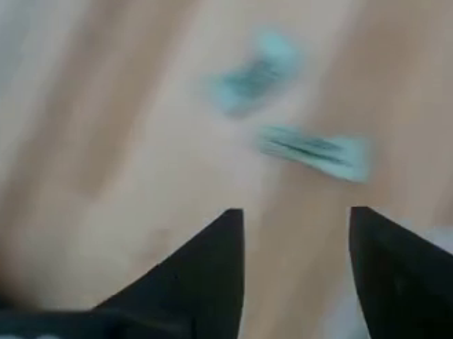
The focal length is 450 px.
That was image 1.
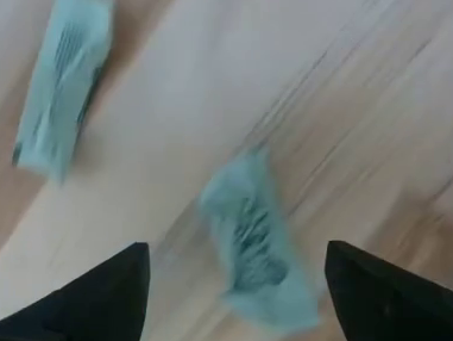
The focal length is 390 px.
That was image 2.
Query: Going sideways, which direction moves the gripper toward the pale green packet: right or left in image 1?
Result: right
